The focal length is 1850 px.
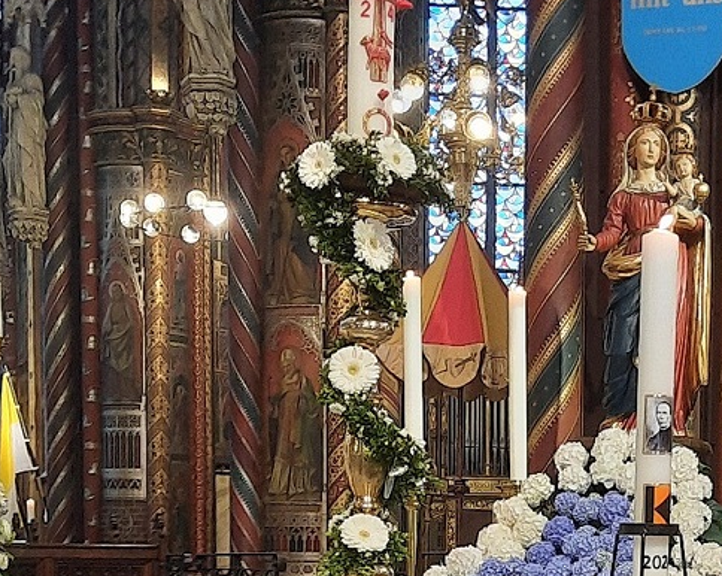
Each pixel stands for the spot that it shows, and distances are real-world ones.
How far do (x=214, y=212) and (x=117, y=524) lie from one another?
149 inches

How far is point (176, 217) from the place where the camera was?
16897 mm

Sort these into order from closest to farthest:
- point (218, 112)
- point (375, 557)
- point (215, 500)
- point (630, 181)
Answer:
point (375, 557) < point (630, 181) < point (218, 112) < point (215, 500)

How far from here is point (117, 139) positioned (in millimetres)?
17374

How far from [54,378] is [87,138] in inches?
89.7

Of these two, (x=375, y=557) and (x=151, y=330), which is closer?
(x=375, y=557)

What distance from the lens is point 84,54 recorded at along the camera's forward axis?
17677 mm

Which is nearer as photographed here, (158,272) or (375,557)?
(375,557)

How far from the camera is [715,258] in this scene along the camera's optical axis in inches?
306

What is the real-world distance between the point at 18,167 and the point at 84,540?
13.5 ft

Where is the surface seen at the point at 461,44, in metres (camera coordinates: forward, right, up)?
(11.71, 0.64, 1.54)

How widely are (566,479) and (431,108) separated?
563 inches

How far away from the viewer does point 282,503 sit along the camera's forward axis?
15.5 m

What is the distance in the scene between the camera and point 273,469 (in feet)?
50.8

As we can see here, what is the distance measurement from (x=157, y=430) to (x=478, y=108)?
20.0 feet

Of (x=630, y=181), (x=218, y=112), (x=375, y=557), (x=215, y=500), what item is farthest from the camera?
(x=215, y=500)

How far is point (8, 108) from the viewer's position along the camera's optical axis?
19.2 metres

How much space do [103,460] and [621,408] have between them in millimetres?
10383

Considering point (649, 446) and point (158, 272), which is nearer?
point (649, 446)

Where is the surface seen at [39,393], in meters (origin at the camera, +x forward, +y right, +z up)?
(21.18, -3.62, -1.19)

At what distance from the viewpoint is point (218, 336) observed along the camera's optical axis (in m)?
18.3

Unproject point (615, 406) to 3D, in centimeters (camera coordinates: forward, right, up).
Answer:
(767, 106, -50)

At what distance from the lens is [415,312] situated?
5.07m
